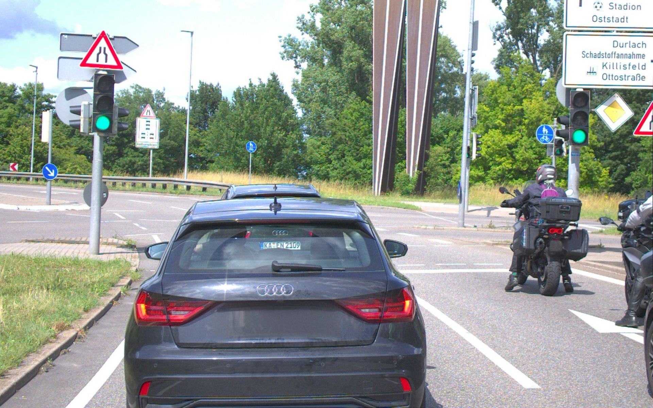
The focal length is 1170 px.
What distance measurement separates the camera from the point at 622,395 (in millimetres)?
8441

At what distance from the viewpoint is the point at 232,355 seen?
6.11 meters

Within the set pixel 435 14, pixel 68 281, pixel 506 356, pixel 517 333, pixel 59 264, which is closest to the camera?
pixel 506 356

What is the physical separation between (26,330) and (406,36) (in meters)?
55.6

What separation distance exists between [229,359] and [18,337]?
172 inches

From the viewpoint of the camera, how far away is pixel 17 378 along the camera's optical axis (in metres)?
8.59

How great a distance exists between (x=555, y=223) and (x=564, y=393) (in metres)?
6.61

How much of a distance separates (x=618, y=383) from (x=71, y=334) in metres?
5.04

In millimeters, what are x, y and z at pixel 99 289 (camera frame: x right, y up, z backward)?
(-2770, -1102, -14385)

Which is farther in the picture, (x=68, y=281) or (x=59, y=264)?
(x=59, y=264)

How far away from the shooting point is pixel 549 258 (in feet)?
49.7

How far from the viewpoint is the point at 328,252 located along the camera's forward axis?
708cm

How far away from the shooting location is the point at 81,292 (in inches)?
556

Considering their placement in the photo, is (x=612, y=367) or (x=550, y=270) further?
(x=550, y=270)

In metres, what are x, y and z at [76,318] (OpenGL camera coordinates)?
(-2.50, -1.19, -11.77)

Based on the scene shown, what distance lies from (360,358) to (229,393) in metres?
0.71

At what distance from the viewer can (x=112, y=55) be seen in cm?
2212

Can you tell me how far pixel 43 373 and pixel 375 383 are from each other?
383cm

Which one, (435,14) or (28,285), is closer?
(28,285)

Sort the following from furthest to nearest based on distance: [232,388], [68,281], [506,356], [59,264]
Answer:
1. [59,264]
2. [68,281]
3. [506,356]
4. [232,388]

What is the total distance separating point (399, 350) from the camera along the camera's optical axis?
623cm

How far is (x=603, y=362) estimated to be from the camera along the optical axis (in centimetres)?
1004

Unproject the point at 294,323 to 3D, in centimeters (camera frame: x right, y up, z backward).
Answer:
(-16, -66, -629)
